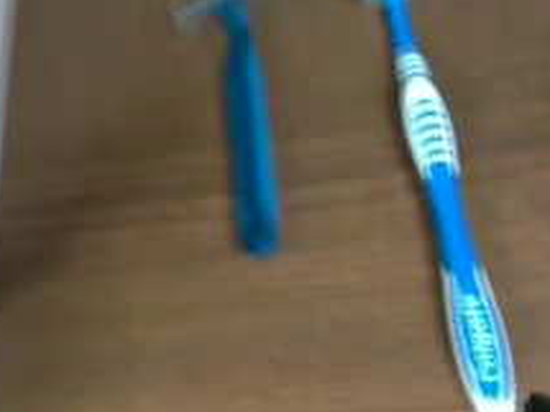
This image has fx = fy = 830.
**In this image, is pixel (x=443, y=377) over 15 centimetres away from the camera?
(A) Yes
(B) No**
A

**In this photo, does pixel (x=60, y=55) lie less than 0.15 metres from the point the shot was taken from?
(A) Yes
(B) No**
B

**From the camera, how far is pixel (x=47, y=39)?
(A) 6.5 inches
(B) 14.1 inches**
B

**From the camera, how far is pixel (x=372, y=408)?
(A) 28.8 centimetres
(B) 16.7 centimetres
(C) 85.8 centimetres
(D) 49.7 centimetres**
A

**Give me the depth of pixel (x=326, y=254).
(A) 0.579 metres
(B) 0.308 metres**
B

